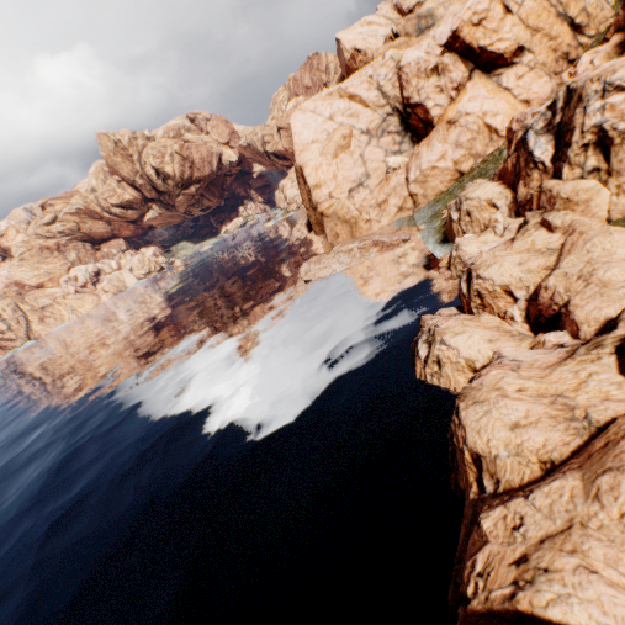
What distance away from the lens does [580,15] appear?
4877cm

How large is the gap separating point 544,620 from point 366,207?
177ft

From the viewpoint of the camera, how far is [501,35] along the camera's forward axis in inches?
1931

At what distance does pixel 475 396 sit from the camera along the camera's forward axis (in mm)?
12471

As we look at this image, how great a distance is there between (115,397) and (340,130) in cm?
4819

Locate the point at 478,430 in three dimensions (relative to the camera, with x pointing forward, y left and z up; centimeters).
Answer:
(1147, -495, -352)

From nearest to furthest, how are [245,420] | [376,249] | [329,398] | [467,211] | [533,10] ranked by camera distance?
1. [329,398]
2. [245,420]
3. [467,211]
4. [376,249]
5. [533,10]

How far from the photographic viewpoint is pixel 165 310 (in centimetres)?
7251

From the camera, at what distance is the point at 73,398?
159 ft

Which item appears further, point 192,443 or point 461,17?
point 461,17

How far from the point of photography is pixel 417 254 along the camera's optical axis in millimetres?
38142

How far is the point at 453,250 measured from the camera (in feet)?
97.7

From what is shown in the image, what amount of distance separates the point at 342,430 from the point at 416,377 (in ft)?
16.2

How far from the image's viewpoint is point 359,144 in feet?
201

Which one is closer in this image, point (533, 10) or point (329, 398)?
point (329, 398)

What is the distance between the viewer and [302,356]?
2990cm

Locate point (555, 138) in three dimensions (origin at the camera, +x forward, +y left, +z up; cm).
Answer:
(2524, -1584, 1130)

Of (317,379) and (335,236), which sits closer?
(317,379)

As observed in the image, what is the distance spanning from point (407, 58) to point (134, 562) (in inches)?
2546

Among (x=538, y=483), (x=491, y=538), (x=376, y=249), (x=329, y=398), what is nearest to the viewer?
(x=491, y=538)

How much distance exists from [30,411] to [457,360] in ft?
185

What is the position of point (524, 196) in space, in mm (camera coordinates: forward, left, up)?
(26263, -14378, 7829)

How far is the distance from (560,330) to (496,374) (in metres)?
5.66
